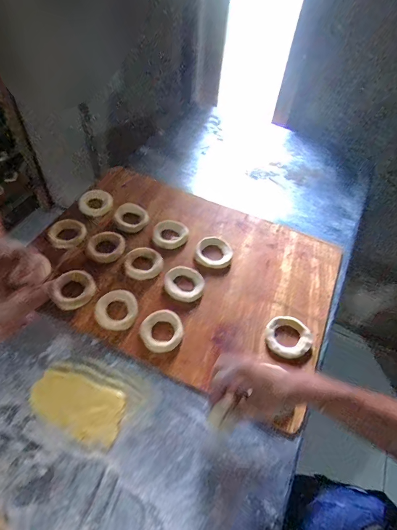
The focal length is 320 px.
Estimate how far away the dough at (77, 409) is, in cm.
48.7
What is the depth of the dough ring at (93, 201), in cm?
74.9
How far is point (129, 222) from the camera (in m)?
0.725
